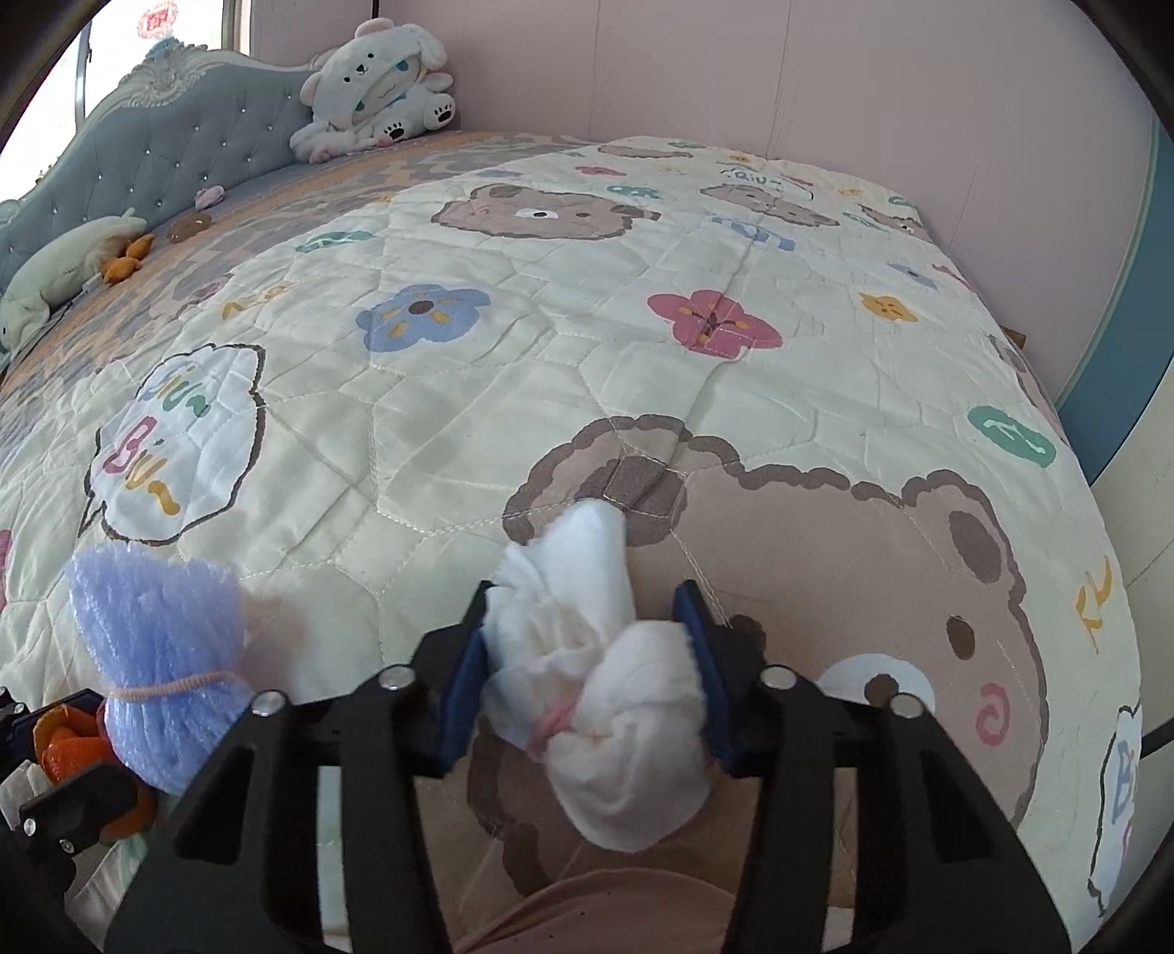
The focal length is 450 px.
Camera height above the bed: 11.9cm
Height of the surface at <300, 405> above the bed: 0.0cm
